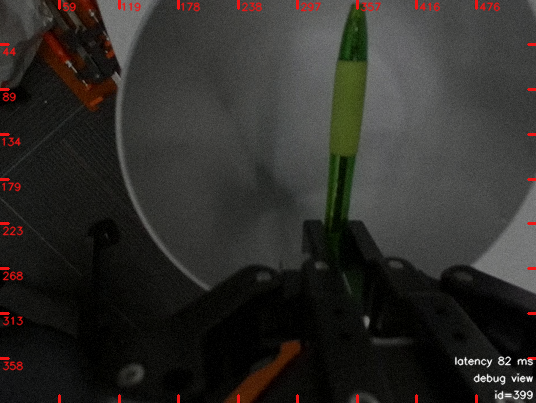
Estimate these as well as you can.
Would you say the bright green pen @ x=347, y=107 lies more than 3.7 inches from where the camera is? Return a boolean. true
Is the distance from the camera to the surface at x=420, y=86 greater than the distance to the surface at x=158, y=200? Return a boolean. true
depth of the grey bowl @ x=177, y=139 7.7 inches
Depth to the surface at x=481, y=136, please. 8.2 inches
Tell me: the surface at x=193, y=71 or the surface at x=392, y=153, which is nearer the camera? the surface at x=193, y=71
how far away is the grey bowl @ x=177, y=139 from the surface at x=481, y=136 5.9 inches
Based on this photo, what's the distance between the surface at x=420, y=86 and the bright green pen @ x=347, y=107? 4.0 inches
